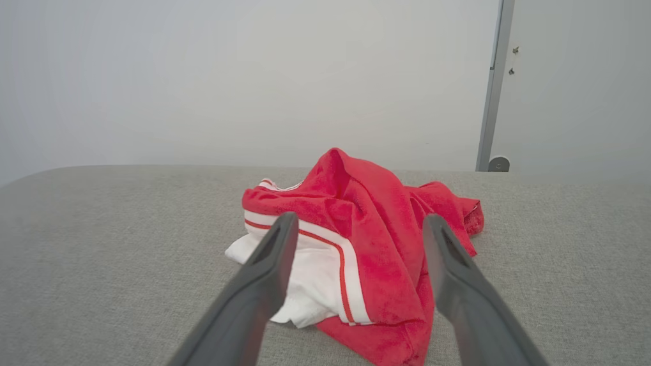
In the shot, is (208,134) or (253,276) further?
(208,134)

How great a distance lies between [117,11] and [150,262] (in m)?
0.52

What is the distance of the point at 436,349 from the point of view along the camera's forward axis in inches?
8.24

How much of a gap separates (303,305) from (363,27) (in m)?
0.47

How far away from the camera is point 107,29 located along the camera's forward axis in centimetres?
61.2

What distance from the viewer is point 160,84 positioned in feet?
2.14

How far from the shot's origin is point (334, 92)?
0.60m

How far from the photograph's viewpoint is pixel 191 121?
681 millimetres

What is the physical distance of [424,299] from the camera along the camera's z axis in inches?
9.10

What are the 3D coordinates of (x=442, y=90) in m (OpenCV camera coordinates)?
(0.214, -0.170, 0.553)

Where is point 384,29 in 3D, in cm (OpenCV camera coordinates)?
(10.0, -26.3, 52.1)

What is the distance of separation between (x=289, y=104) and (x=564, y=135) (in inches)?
21.61

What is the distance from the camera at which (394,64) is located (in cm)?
54.8

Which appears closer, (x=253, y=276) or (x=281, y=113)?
(x=253, y=276)

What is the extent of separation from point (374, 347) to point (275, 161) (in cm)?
54.1

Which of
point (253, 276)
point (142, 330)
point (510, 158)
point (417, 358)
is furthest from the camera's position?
point (510, 158)

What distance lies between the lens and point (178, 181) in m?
0.47

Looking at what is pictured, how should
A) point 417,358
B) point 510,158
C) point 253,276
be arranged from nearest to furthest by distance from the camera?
point 253,276 < point 417,358 < point 510,158

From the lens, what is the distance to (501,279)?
24.7 centimetres

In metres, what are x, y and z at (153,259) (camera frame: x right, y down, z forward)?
(-0.168, 0.074, 0.327)

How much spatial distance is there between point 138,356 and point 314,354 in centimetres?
13.2

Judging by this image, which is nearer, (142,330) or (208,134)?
(142,330)

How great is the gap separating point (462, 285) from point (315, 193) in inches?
8.29
